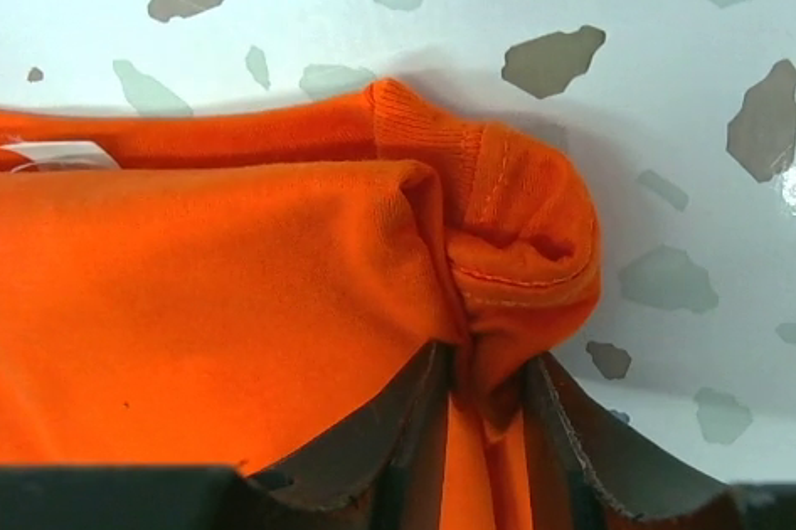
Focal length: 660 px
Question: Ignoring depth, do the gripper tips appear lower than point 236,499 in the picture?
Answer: no

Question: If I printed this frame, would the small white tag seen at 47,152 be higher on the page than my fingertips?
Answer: yes

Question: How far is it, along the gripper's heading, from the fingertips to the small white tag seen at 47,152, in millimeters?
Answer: 41 millimeters

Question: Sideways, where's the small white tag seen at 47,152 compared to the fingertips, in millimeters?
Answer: 104 millimeters to the left

